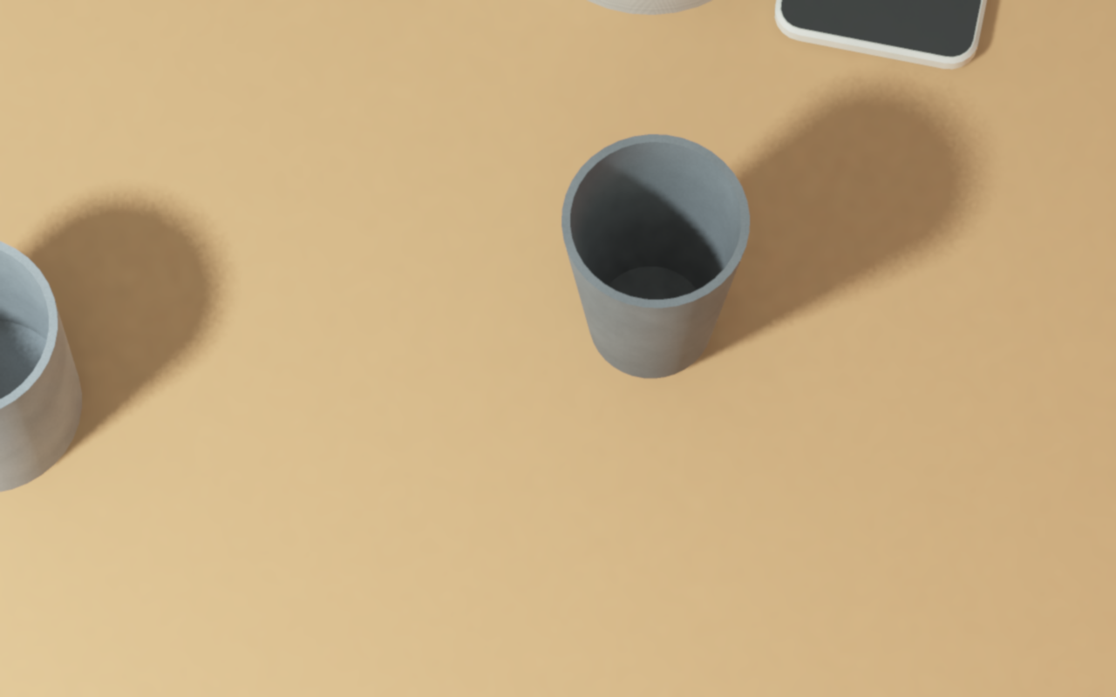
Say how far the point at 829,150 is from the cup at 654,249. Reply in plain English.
Best guess: 0.08 m.
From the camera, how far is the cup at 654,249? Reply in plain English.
That's 1.54 m.
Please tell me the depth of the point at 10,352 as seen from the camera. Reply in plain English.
I'd estimate 1.54 m.
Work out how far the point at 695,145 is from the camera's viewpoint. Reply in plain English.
Maybe 1.47 m.
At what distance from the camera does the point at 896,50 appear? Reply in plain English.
The point at 896,50 sits about 1.58 m away.
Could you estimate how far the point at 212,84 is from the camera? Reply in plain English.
The point at 212,84 sits about 1.59 m away.
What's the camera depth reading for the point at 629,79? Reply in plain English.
It's 1.59 m away.
